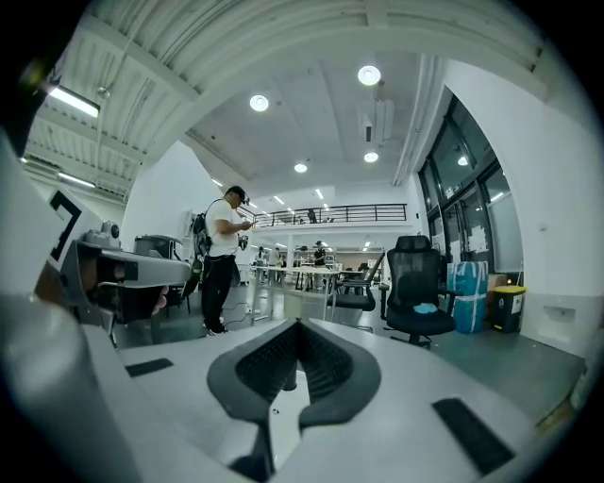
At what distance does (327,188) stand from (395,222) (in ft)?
11.039

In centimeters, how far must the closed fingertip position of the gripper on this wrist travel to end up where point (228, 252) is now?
133.4

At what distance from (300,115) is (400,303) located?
5297 mm

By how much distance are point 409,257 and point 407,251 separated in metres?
0.064

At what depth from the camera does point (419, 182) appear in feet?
13.106

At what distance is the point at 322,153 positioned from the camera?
5050 millimetres

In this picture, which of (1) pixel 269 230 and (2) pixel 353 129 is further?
(1) pixel 269 230

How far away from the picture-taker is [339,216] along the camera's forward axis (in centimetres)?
599.5

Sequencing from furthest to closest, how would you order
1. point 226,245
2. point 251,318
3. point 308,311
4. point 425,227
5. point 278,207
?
1. point 278,207
2. point 425,227
3. point 308,311
4. point 251,318
5. point 226,245

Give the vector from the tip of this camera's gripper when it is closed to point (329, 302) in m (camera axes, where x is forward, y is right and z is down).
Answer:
(1.323, 0.303, 0.545)

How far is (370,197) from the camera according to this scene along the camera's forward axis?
5.615m

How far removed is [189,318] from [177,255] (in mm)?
1002

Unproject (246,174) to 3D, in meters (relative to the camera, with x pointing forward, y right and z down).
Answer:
(6.590, -2.817, -3.634)

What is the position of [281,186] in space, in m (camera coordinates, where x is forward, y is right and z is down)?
(6.668, -0.988, -2.935)

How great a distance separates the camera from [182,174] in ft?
8.527

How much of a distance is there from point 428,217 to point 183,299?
660.7 cm

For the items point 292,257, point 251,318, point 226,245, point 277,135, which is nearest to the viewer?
point 226,245

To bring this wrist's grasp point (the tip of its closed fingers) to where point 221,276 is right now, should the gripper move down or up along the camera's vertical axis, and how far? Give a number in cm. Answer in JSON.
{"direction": "down", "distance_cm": 23.1}

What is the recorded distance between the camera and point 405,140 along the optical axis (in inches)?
140.09

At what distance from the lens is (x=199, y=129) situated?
3777 millimetres

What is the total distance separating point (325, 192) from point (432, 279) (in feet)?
20.398

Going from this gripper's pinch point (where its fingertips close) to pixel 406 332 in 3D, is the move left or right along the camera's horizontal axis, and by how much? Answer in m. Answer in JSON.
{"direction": "right", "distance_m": 0.684}

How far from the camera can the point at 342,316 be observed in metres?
2.162

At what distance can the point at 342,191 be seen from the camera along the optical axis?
617.5 centimetres

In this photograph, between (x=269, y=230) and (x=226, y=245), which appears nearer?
(x=226, y=245)

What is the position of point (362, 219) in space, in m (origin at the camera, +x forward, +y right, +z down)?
(5.599, 2.542, -1.102)

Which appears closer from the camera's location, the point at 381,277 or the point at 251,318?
the point at 251,318
